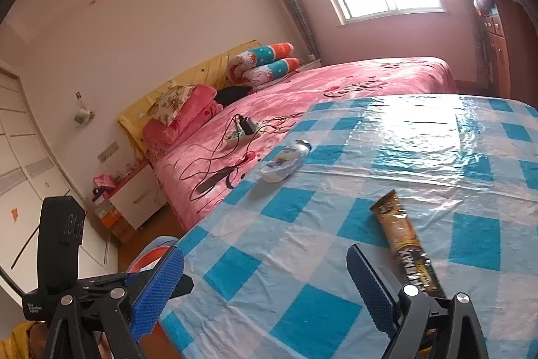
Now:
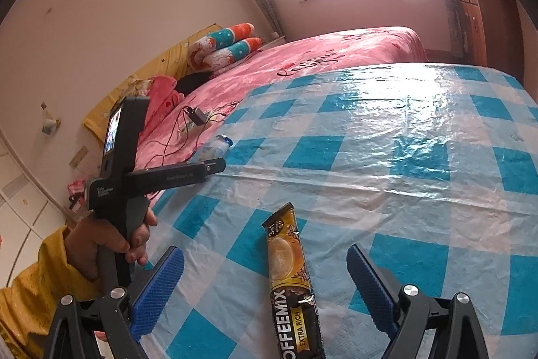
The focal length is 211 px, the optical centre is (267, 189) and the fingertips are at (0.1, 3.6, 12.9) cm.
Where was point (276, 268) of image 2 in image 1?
[396, 234]
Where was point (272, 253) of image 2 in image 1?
[389, 224]
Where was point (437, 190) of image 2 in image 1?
[486, 186]
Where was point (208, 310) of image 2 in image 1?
[325, 282]
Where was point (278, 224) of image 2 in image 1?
[388, 204]
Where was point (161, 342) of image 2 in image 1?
[261, 323]
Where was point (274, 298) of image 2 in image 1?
[400, 255]
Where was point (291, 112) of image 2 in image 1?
[363, 126]
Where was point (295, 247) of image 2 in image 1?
[407, 220]
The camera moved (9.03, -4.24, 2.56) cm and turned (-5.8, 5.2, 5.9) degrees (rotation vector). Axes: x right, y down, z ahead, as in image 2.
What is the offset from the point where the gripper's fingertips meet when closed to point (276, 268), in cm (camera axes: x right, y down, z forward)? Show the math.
Match in image 1: (396, 234)
Lens distortion: too large to triangulate
Depth: about 13.6 cm
Right of the camera: about 0.6 cm
Down from the camera: about 5.3 cm
Offset = (right, down, depth) - fingertips = (0.6, 5.3, 13.6) - (0.1, 3.6, 12.9) = (0.5, 1.7, 0.7) cm
Would the fingertips close on that exact spot? maybe
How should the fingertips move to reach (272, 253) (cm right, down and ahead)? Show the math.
Match in image 1: (389, 224)
Lens distortion: too large to triangulate
Depth: about 14.7 cm
Right of the camera: about 0.4 cm
Down from the camera: about 4.6 cm
Offset = (right, down, depth) - fingertips = (0.4, 4.6, 14.7) - (0.1, 3.6, 12.9) = (0.3, 1.0, 1.8) cm
Would the fingertips close on that exact spot? maybe
